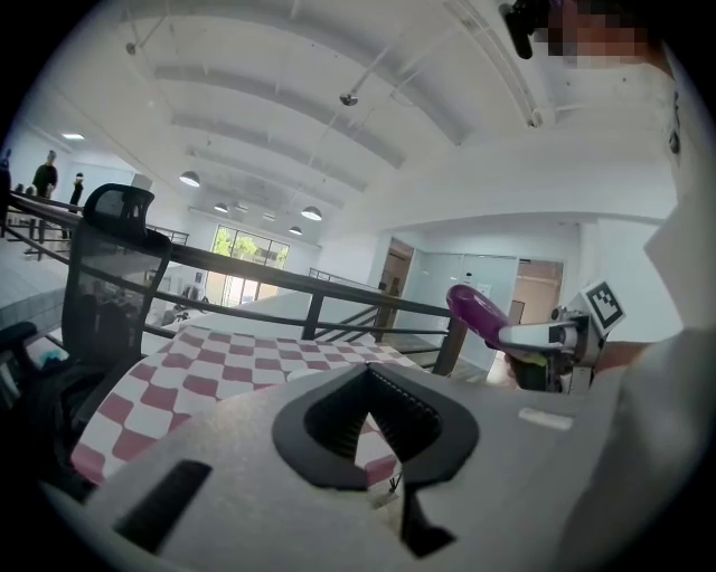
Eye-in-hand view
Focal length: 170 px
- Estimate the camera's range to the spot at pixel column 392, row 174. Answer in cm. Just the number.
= 343.8
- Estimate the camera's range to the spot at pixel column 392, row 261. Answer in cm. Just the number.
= 578.9
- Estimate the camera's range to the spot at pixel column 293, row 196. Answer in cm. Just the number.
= 508.9
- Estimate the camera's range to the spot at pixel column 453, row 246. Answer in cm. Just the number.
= 379.9
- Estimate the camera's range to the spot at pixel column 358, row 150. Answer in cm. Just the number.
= 308.8
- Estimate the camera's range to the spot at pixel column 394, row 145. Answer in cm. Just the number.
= 277.8
